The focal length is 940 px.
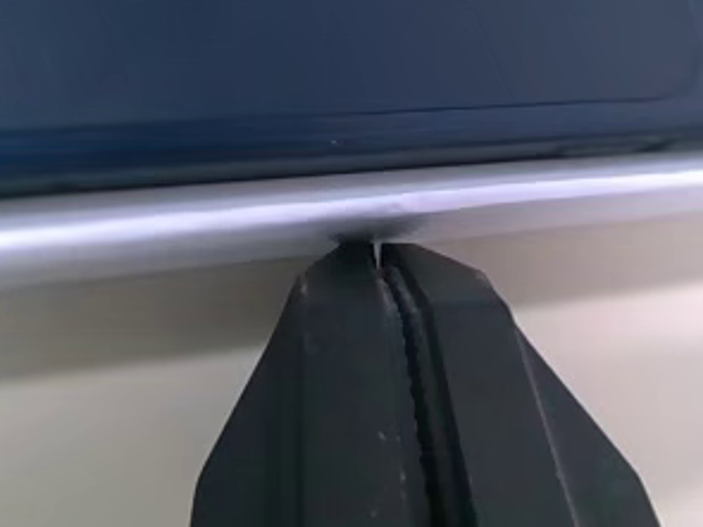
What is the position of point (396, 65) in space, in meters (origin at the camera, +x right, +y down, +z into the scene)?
(0.004, -0.019, 0.091)

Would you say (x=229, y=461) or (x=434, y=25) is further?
(x=434, y=25)

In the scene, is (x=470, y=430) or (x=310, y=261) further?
(x=310, y=261)

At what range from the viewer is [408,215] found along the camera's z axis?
0.095m

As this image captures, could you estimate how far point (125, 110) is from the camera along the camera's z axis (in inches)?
3.15

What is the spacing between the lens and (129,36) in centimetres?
8.2

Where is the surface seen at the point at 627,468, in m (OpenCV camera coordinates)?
(0.020, 0.015, 0.069)

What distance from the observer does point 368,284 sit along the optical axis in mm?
79

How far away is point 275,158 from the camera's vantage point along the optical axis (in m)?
0.085

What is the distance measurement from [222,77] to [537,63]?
3.4 cm

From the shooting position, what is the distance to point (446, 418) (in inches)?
2.65

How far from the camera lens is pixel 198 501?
0.065 metres

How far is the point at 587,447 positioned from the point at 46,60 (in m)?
0.054

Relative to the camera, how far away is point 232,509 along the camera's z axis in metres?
0.063

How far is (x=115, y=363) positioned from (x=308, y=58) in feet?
0.115

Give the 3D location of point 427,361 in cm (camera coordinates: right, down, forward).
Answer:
(0.6, 0.7, 7.3)

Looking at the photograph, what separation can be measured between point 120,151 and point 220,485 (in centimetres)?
3.1

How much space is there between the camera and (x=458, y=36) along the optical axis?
9.4 centimetres
